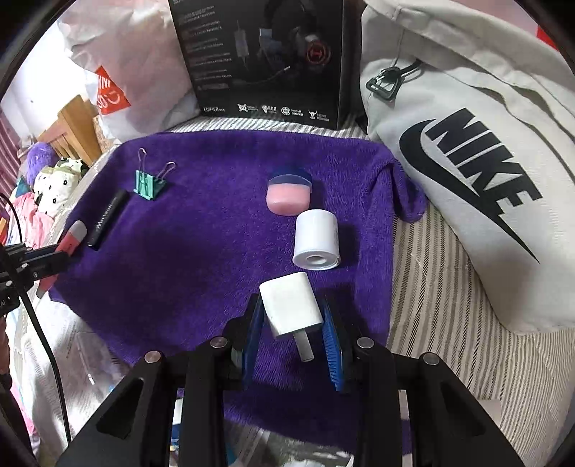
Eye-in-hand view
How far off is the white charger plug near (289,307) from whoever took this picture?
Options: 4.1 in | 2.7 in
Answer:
4.1 in
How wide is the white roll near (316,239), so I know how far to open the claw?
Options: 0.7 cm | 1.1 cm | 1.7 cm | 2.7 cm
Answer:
2.7 cm
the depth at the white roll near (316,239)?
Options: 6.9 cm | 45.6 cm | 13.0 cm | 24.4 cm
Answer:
13.0 cm
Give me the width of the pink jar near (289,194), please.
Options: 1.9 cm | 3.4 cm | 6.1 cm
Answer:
3.4 cm
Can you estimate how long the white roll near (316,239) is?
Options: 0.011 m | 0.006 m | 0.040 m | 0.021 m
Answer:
0.040 m
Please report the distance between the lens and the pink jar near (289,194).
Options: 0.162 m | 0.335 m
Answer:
0.162 m
